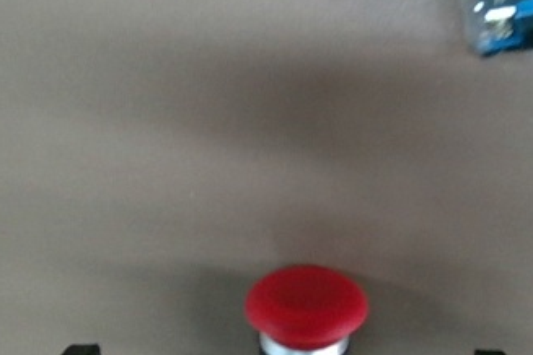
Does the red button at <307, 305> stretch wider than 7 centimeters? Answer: no
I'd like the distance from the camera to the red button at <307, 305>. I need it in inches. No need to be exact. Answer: The red button at <307, 305> sits about 8 inches away.
